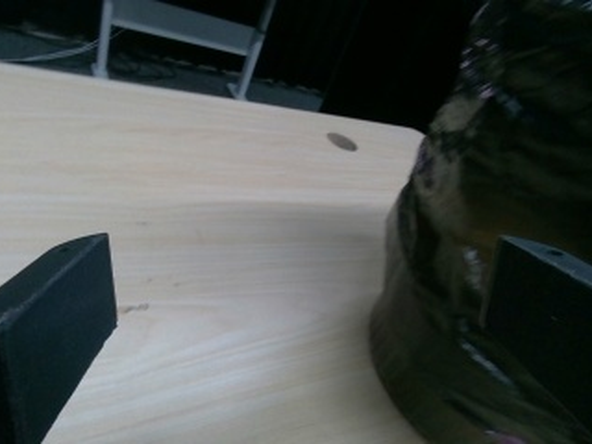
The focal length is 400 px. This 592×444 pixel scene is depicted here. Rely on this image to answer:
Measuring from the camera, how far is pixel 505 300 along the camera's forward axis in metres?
0.094

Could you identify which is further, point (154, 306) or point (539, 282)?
point (154, 306)

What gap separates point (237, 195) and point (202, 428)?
229mm

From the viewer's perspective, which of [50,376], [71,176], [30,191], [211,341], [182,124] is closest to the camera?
[50,376]

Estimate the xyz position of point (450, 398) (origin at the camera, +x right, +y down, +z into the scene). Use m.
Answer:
(0.088, 0.101, 0.236)

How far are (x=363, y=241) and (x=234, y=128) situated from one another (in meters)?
0.218

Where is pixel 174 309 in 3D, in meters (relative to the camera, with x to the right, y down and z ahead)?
(-0.083, 0.060, 0.269)

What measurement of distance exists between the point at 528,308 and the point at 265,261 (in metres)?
0.265

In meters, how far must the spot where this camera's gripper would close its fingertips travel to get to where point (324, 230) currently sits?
0.298

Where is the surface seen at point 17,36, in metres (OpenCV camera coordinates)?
(-1.380, -0.924, 1.869)

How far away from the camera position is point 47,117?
37.6 cm

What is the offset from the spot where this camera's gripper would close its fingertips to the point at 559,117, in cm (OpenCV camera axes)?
(10.5, -4.9, 5.4)

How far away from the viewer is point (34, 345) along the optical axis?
0.060 meters

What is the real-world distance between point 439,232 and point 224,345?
0.152m

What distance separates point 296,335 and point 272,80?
2627 mm

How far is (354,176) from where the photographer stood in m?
0.528

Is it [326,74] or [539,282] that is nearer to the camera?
[539,282]

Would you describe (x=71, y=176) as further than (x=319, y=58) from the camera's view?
No

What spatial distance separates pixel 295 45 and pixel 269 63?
20.1cm

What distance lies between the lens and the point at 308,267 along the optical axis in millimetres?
358

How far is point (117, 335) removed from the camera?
0.238 metres

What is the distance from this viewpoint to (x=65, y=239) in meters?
0.276

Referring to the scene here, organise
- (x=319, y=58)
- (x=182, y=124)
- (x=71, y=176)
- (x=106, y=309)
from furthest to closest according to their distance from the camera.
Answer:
(x=319, y=58)
(x=182, y=124)
(x=71, y=176)
(x=106, y=309)

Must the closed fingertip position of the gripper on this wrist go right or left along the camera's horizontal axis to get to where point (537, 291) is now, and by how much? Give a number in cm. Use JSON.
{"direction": "right", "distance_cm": 4.9}

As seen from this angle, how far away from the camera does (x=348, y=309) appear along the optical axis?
33.6 cm

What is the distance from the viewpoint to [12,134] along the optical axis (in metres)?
0.339

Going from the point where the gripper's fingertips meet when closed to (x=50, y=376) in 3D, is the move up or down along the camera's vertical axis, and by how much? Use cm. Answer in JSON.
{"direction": "down", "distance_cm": 1.9}
